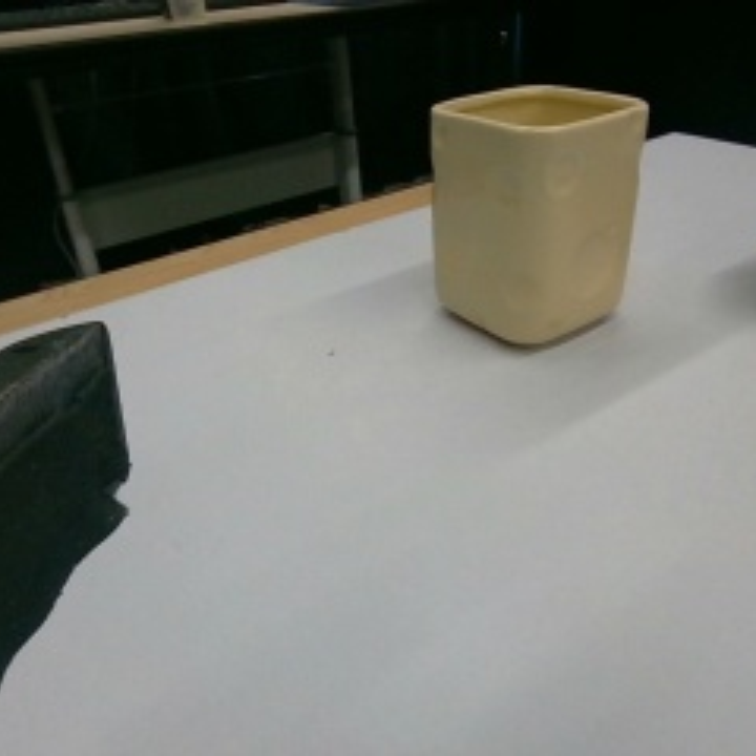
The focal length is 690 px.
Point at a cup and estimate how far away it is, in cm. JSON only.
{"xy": [533, 146], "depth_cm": 28.7}
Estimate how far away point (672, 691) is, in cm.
19.0
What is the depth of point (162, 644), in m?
0.210
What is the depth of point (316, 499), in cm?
26.3
